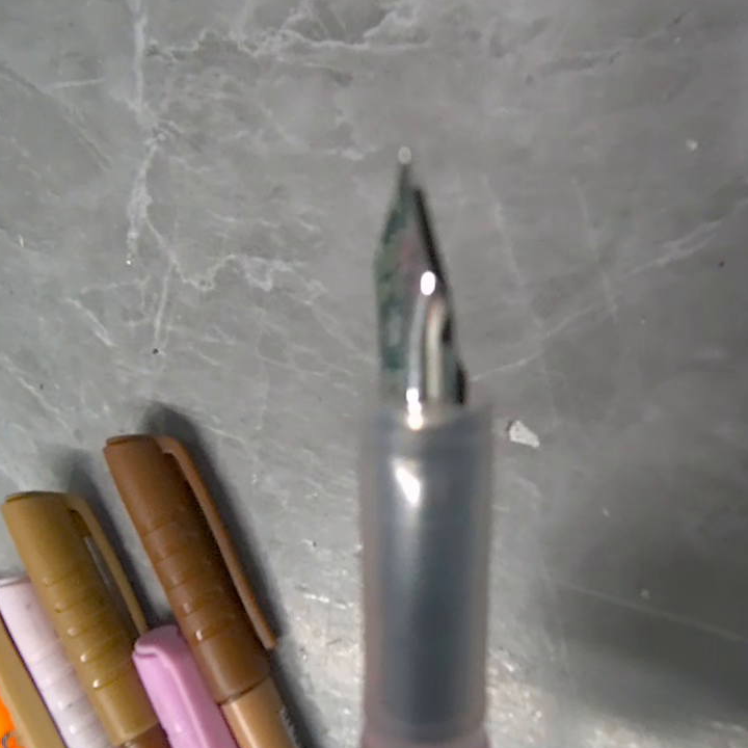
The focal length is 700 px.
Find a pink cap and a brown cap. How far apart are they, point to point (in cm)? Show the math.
Pink cap: at (199, 737), depth ≈ 15.2 cm
Brown cap: at (158, 481), depth ≈ 15.0 cm
Gap in the image plane ≈ 5.3 cm
Depth gap = 15.2 - 15.0 = 0.2 cm
Distance = √(gap in the image plane² + depth gap²) = √(5.3² + 0.2²) = 5.3 cm
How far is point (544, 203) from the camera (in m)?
0.124
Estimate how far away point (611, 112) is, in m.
0.118
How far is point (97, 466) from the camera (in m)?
0.167
